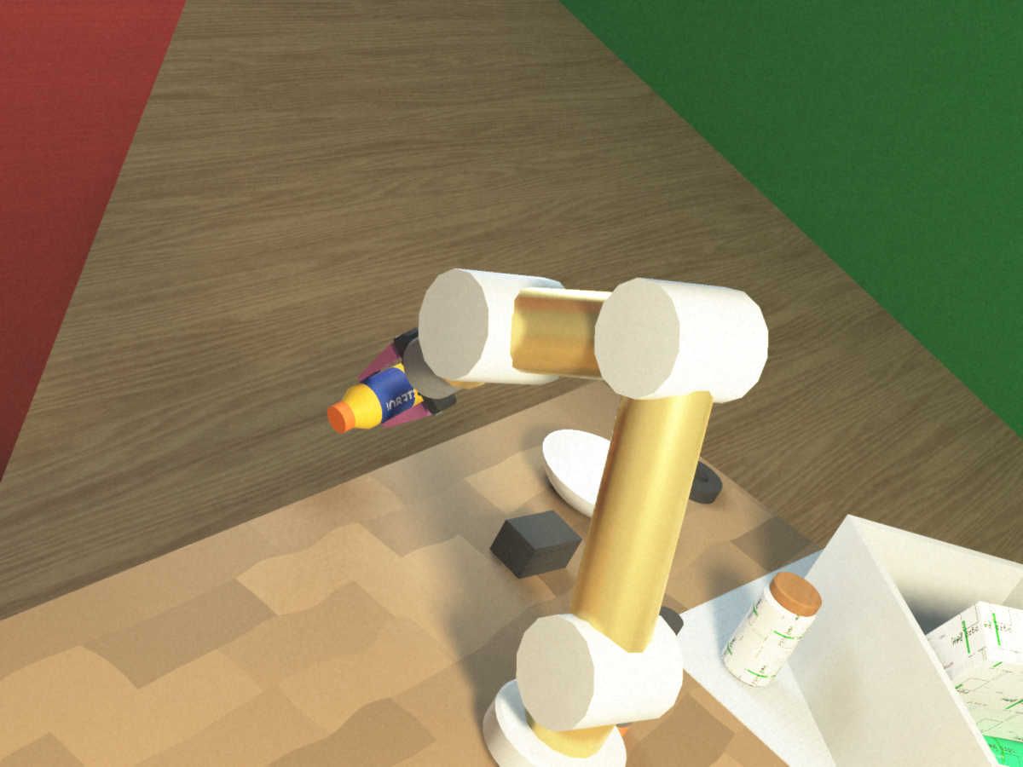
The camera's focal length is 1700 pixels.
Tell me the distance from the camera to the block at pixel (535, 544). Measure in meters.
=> 1.78
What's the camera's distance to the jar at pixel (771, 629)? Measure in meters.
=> 1.77
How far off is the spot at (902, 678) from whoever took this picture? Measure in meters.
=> 1.70
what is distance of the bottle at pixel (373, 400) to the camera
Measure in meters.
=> 1.75
